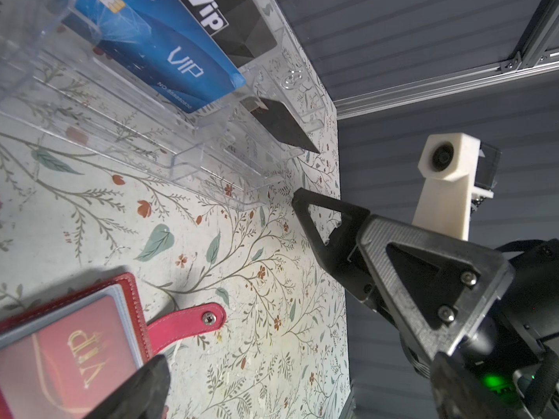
Distance of pixel (345,310) from the lens? Measure in mm. Just the number.
658
Which is nearest the camera out of pixel (51,294) and pixel (528,323)?
pixel (51,294)
Distance between pixel (356,78) and pixel (345,310) please
Measure in mm. Just the number.
557
Say whether pixel (462,379) is located less than 200 mm from the camera that shot this.
yes
Depth ordering question: pixel (356,78) in front of pixel (79,330) relative to the camera?
no
what depth is pixel (253,291) at
Measure in mm. Just the number.
308
